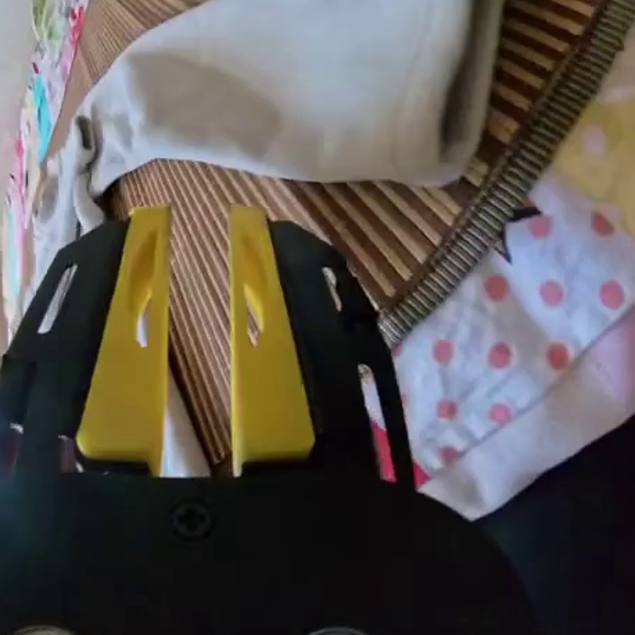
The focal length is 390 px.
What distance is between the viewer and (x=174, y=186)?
0.305 metres

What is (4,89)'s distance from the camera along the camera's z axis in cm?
98.4

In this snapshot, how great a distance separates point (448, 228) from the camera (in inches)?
6.20

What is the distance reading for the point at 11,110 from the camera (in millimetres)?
1072

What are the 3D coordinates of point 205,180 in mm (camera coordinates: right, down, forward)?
(-82, -103, 273)

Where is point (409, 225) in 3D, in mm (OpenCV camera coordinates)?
(42, -38, 170)

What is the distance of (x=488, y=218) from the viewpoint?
0.145 metres

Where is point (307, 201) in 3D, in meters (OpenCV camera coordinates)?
(-0.004, -0.063, 0.210)

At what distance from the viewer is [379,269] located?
7.17 inches

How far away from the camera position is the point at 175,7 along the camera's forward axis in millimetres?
298

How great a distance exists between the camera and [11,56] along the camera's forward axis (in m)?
0.896

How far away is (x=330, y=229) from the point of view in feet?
0.663
